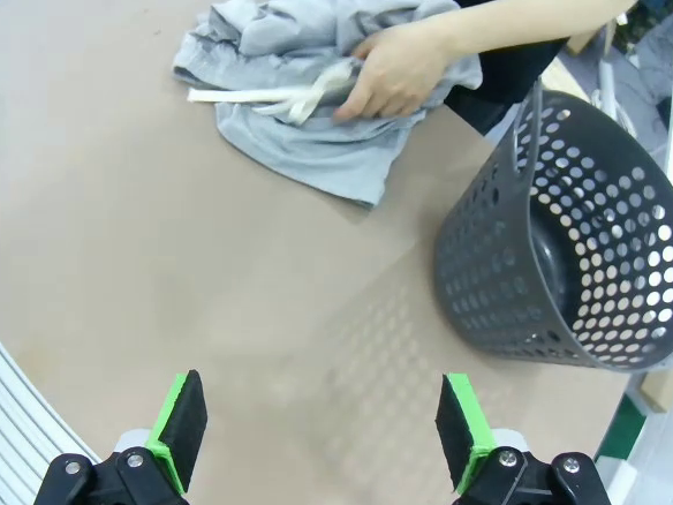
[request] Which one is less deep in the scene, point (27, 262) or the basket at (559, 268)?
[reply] It's point (27, 262).
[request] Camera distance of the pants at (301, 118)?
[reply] The camera is 466 mm from the pants at (301, 118).
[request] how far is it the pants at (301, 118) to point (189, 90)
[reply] Around 146 mm, point to point.
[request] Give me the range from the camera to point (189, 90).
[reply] About 466 mm.
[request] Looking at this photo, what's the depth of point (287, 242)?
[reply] About 437 mm from the camera.
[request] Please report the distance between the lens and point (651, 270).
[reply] Estimated at 337 mm.
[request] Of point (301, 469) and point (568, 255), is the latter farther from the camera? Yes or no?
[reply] yes
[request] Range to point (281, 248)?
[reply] Roughly 433 mm from the viewpoint.
